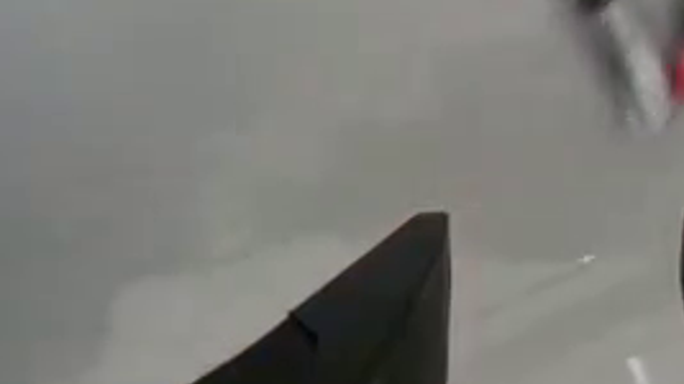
distance from camera to point (280, 172) (centimetres) = 24
sensor-to-point (124, 259) distance (centimetres) = 24
point (485, 160) camera depth (centimetres) = 23
distance between point (226, 177) and point (546, 380) (centimetres) = 11
point (37, 267) depth estimate (centimetres) = 25
point (598, 331) z-depth (centimetres) = 23
